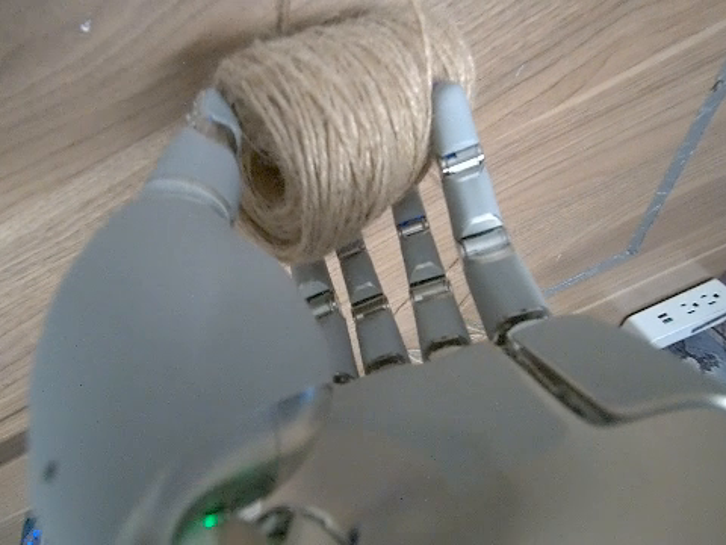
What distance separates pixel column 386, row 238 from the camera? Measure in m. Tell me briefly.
Roughly 0.269 m from the viewpoint.
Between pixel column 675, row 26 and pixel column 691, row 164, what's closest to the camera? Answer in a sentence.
That's pixel column 675, row 26.
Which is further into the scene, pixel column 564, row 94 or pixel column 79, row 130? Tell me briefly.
Pixel column 564, row 94, I'd say.
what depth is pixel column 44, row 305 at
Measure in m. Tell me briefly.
0.199 m or so.
